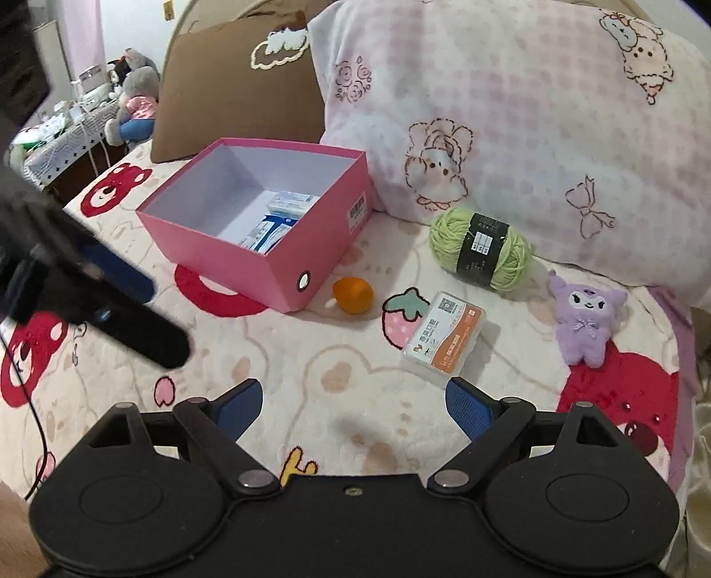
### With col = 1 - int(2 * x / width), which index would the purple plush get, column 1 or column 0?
Column 0

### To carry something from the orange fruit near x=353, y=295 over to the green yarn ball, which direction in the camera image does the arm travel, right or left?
Right

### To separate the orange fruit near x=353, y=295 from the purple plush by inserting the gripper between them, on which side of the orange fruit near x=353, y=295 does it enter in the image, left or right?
Right

